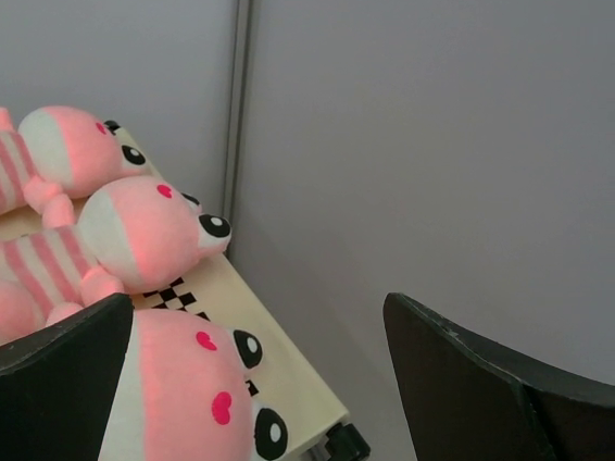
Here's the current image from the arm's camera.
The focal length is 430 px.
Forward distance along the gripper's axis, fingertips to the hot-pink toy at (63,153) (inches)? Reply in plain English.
Approx. 9.1 inches.
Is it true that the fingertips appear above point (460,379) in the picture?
Yes.
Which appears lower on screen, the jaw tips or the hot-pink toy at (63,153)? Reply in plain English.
The jaw tips are lower in the frame.
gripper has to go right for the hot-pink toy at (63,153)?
No.
